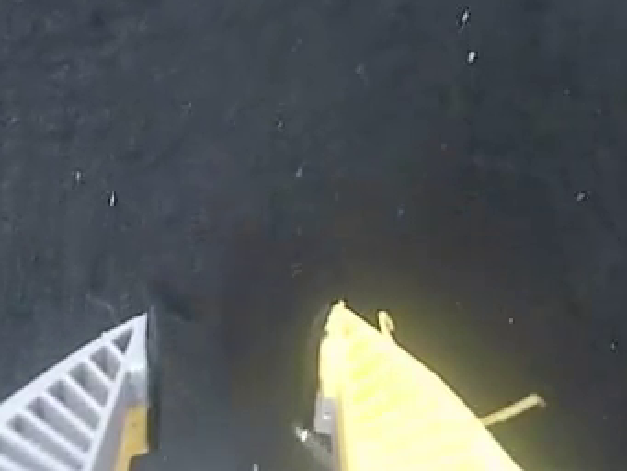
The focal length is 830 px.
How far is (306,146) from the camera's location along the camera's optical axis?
0.654 ft

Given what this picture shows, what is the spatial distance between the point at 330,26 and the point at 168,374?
0.302 feet

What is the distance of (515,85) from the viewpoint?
0.215 m

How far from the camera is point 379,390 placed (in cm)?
10.0

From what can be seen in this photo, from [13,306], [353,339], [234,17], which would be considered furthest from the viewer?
[234,17]

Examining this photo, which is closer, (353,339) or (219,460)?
(353,339)

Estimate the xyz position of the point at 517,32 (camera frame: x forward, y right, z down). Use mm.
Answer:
(217, 52, -52)

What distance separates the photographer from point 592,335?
210 mm

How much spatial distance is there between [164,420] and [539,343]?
0.299ft

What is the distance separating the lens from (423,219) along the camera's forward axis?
204 millimetres

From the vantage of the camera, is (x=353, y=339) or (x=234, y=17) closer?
(x=353, y=339)

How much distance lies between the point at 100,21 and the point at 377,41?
0.221 feet

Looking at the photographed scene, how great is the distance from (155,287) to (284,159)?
1.69 inches

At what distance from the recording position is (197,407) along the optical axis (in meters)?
0.185

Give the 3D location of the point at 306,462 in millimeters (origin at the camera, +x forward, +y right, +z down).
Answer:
(189, -2, 51)

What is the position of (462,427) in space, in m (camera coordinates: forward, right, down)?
(0.092, 0.016, 0.021)

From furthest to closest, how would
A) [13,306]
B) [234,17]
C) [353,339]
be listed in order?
1. [234,17]
2. [13,306]
3. [353,339]

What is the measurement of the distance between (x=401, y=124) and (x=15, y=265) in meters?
0.097

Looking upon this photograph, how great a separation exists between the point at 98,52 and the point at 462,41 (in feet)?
0.296

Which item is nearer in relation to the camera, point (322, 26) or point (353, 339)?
point (353, 339)

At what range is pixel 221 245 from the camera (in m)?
0.191

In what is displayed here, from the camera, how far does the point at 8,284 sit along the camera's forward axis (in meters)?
0.178

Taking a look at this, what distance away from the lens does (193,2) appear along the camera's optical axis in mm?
198
